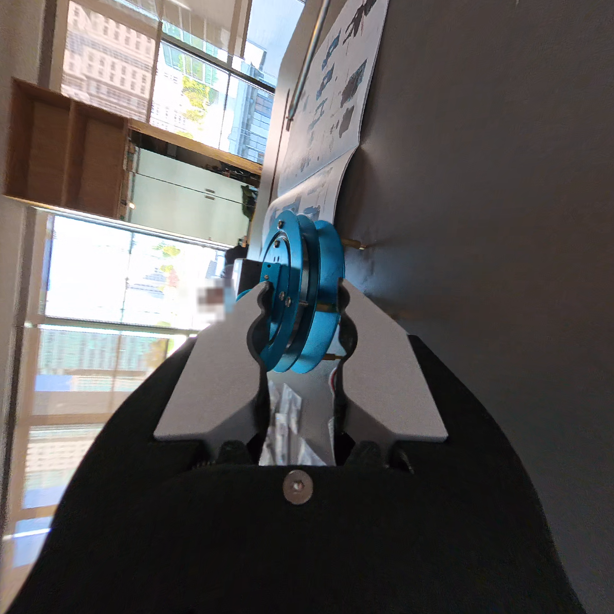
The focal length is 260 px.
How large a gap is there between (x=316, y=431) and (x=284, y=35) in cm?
486.2

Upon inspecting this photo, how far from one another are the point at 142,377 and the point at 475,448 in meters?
4.05

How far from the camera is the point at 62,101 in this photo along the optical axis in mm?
2331

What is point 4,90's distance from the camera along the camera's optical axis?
2.15m

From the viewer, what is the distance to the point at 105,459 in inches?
2.30

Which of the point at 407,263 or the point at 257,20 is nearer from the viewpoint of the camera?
the point at 407,263

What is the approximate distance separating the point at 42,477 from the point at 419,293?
4.77 m

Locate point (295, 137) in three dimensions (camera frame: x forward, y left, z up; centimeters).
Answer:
(46.0, 2.1, 30.1)

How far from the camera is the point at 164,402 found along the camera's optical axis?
71 millimetres

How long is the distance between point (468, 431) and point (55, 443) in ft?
14.98

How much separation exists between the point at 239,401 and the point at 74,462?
181.94 inches

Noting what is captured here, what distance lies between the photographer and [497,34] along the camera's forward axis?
13.7cm

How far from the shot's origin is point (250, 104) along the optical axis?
3419 millimetres

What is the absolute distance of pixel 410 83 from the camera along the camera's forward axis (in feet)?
0.64

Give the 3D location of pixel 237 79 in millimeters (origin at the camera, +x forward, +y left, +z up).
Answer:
(3283, 880, 2885)

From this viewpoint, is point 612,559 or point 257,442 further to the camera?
point 257,442

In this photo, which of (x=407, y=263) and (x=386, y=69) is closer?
(x=407, y=263)

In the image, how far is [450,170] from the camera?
15.2 cm

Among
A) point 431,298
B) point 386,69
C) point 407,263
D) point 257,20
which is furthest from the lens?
point 257,20

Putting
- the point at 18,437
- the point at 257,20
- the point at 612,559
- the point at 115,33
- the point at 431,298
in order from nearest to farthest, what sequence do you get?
the point at 612,559 → the point at 431,298 → the point at 115,33 → the point at 18,437 → the point at 257,20

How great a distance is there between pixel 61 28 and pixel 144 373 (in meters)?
3.64

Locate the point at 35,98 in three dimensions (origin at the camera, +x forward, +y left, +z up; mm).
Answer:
(2310, 2426, 1864)

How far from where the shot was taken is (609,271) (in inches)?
3.49
